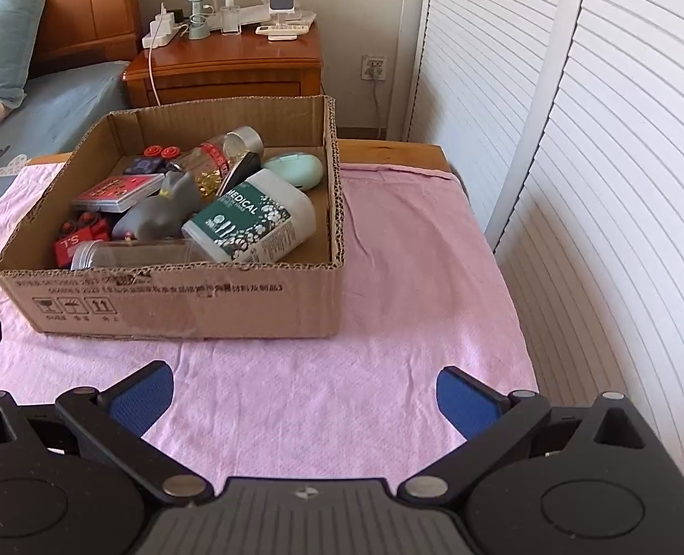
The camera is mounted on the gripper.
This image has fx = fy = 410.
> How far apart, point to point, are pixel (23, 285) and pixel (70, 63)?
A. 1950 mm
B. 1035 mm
B. 1035 mm
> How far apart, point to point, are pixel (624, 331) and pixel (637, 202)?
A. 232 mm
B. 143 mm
B. 143 mm
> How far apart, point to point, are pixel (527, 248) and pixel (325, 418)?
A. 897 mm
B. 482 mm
B. 482 mm
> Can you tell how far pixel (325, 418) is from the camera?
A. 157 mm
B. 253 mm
B. 253 mm
